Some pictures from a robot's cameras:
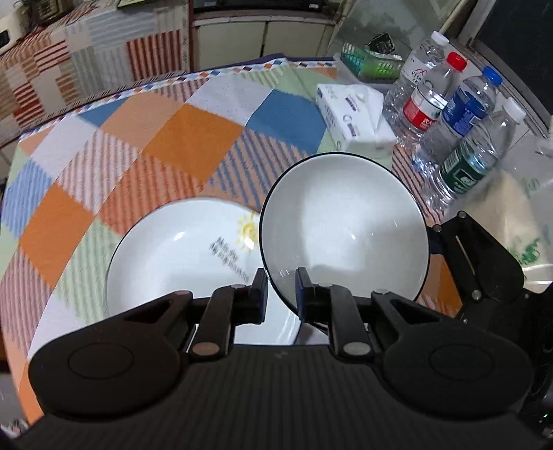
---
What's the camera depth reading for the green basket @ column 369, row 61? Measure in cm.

Looks like 39.1 centimetres.

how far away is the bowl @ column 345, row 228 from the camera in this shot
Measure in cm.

The camera is 20.4 centimetres from the bowl @ column 345, row 228.

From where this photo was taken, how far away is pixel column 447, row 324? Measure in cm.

Maybe 6.3 centimetres.

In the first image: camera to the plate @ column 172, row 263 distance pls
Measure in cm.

The plate @ column 172, row 263 sits about 26.4 centimetres away.

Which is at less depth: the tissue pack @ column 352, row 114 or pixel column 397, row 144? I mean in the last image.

Closer: the tissue pack @ column 352, row 114

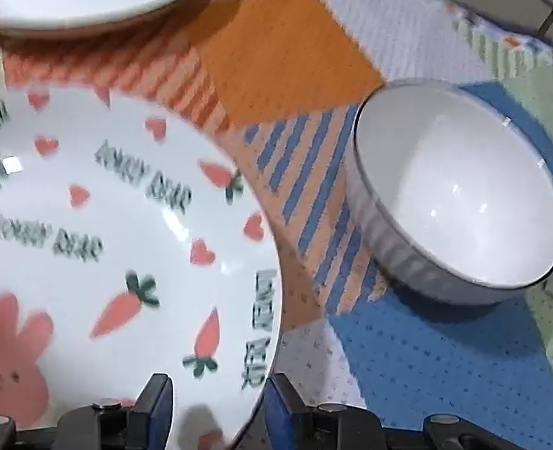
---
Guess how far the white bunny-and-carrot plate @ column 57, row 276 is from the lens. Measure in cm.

Somewhere near 19.3 centimetres.

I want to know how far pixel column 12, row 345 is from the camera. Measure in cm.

Depth: 17.5 centimetres.

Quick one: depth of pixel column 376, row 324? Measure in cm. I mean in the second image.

I'd estimate 24.6 centimetres.

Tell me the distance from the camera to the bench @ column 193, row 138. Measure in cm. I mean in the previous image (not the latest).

The depth is 37.5 centimetres.

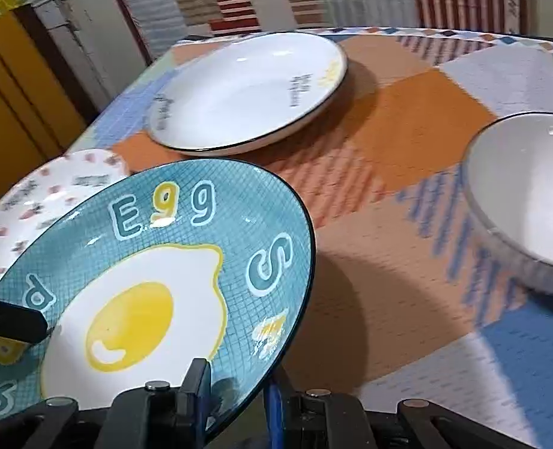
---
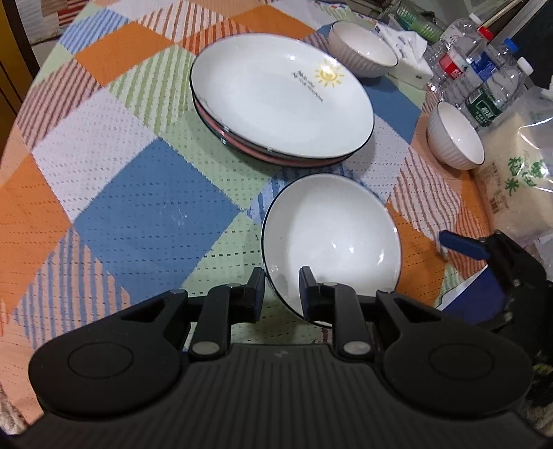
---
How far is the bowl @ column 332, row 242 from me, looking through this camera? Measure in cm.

Roughly 20.7 centimetres from the viewpoint.

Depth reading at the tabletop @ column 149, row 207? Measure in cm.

21.4 centimetres or so.

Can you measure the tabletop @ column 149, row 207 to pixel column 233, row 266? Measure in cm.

9.5 centimetres

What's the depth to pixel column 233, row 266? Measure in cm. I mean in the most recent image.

The camera is 21.8 centimetres from pixel column 233, row 266.

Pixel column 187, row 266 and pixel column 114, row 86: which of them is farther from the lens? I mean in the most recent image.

Farther: pixel column 114, row 86

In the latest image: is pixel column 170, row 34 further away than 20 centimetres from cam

yes

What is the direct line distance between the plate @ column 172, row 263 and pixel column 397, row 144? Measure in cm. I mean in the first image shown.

That's roughly 42.8 centimetres.

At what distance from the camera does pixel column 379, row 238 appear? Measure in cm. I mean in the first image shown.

Looks like 19.5 centimetres.

